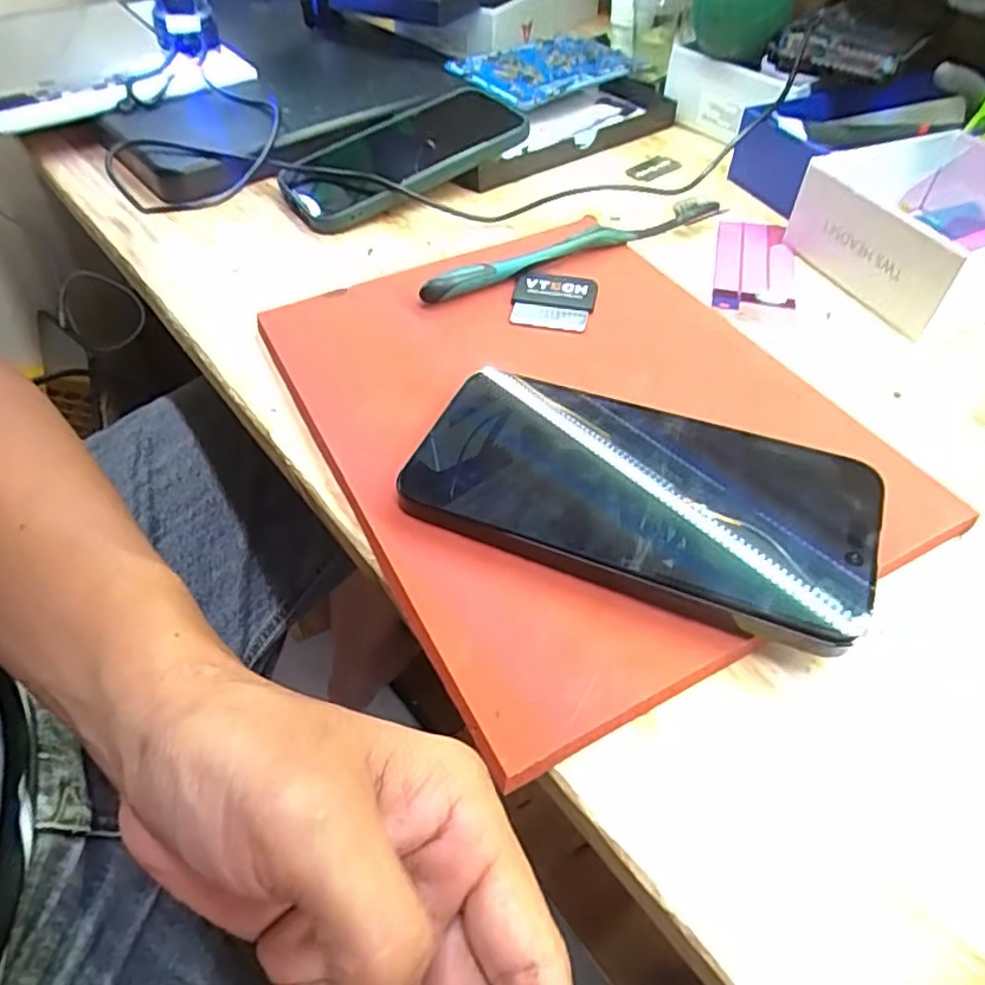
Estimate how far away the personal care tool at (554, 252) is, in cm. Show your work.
Edge pixels: (419, 294), (719, 204)
Real size parallel to the image plane ≈ 16.2 cm
Size in the image = sqrt((719 - 419)^2 + (294 - 204)^2) = 313 px
Focal length ≈ 670 px
Distance = focal length * real size / size in the image = 670 * 16.2 / 313 = 34.7 cm
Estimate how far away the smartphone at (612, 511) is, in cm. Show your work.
Edge pixels: (403, 465), (876, 591)
Real size parallel to the image plane ≈ 17.3 cm
Size in the image = sqrt((876 - 403)^2 + (591 - 465)^2) = 489 px
Distance = focal length * real size / size in the image = 670 * 17.3 / 489 = 23.7 cm
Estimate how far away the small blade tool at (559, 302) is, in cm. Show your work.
Edge pixels: (512, 295), (594, 306)
Real size parallel to the image plane ≈ 4.0 cm
Size in the image = sqrt((594 - 512)^2 + (306 - 295)^2) = 83 px
Distance = focal length * real size / size in the image = 670 * 4.0 / 83 = 32.3 cm
